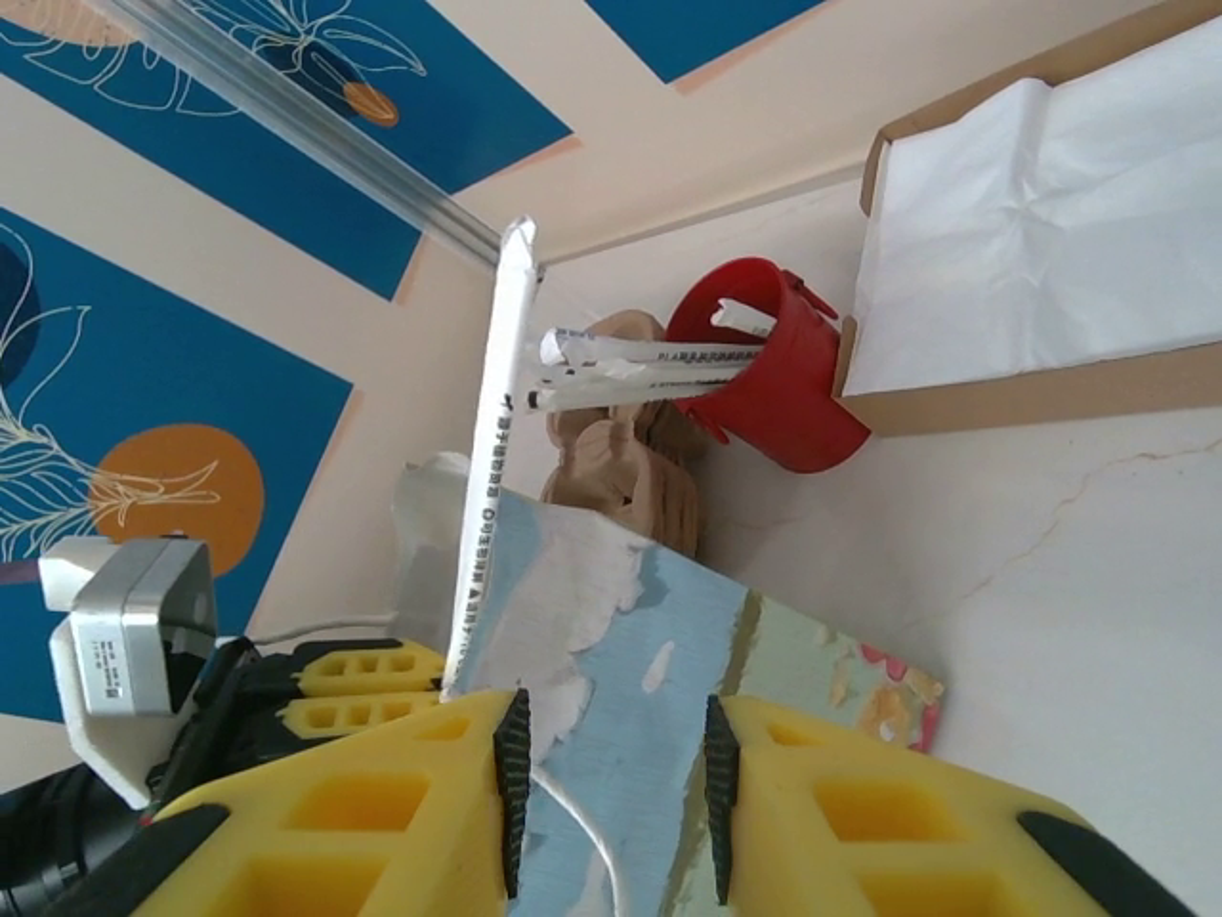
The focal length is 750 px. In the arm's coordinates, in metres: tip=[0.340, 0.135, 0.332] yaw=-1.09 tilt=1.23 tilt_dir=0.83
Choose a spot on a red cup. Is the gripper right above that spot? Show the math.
Red cup: at (778, 405)
Going straight down, the gripper lands at: (1209, 908)
Error right in the image ≈ -0.101 m
Error up in the image ≈ 0.254 m
Image right, in the arm's axes = (cos(yaw), sin(yaw)) = (cos(-1.09), sin(-1.09)) = (0.462, -0.887)
Image up, in the arm's axes = (-sin(yaw), cos(yaw)) = (0.887, 0.462)
Move = error right × image right + error up × image up = -0.101 × (0.462, -0.887) + 0.254 × (0.887, 0.462) = (0.179, 0.207) m
Target = tip + move = (0.340, 0.135) + (0.179, 0.207) = (0.519, 0.342) m
Length of the move = √(0.179² + 0.207²) = 0.274 m
Lined up (within 0.02 m)? 0.274 ≥ 0.02, so no
